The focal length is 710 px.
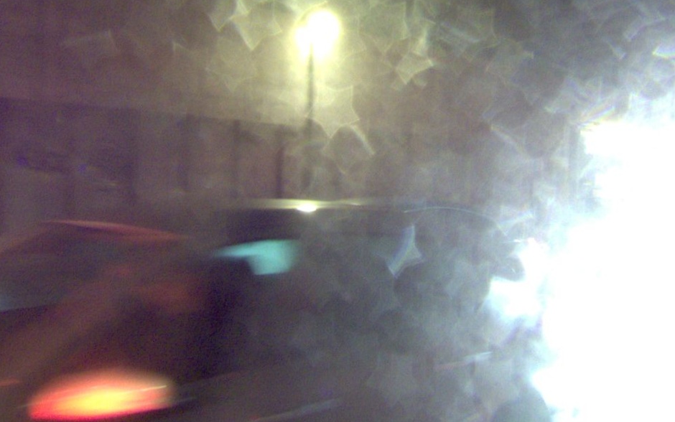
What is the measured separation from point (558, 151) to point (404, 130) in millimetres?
6464

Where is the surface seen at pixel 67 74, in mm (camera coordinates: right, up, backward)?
(-4277, 2086, -11100)

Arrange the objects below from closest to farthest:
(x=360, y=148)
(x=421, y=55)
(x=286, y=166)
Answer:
(x=286, y=166)
(x=360, y=148)
(x=421, y=55)

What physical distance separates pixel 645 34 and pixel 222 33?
36.1ft

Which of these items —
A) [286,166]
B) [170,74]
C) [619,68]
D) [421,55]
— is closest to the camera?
[170,74]

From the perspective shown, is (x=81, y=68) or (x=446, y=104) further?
(x=446, y=104)

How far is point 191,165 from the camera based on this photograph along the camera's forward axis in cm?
1265

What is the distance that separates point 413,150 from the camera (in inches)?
654

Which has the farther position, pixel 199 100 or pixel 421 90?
pixel 421 90

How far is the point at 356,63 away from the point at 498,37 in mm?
4940

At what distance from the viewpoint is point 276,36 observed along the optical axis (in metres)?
13.8

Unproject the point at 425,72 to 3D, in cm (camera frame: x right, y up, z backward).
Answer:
(208, 315, -1686)

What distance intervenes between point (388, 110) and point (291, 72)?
287 cm

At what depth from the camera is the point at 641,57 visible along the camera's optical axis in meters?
20.8

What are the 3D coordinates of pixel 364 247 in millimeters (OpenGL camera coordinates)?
(116, -154, -3145)

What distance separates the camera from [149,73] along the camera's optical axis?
12.0m

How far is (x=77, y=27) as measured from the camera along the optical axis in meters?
11.2

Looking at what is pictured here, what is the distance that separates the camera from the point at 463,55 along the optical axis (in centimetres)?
1770

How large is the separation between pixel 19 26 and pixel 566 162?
15679mm

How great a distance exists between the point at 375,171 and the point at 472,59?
14.6 feet

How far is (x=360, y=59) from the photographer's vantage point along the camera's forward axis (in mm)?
15357

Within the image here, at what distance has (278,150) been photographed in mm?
13939

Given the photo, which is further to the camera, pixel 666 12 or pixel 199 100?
pixel 666 12
